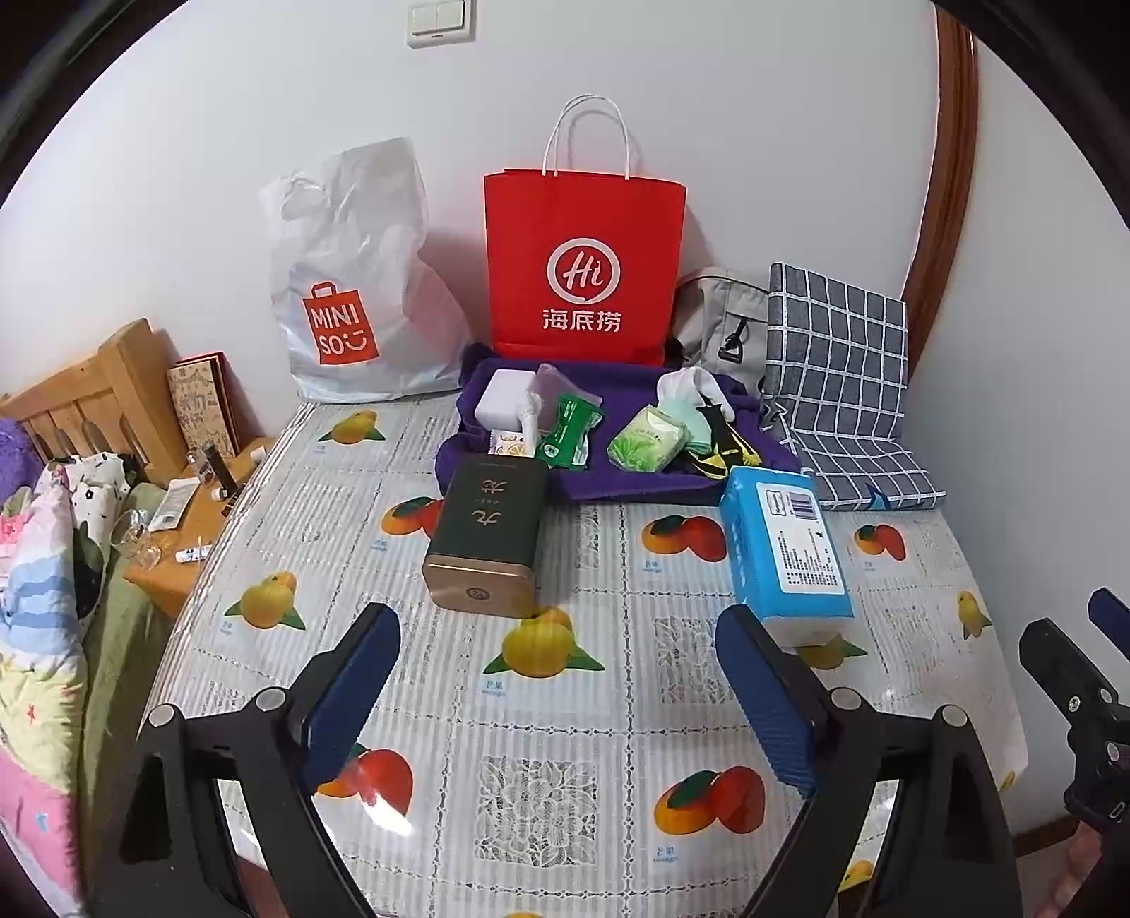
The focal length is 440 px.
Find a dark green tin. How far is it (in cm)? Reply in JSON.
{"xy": [488, 537], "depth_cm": 30.9}
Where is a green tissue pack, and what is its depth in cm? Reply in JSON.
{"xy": [647, 442], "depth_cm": 43.1}
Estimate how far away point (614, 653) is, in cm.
31.5
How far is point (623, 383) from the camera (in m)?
0.547
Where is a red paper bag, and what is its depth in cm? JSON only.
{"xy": [583, 269], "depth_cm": 46.0}
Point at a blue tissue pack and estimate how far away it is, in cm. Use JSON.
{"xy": [784, 548], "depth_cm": 31.5}
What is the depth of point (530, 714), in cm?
27.7
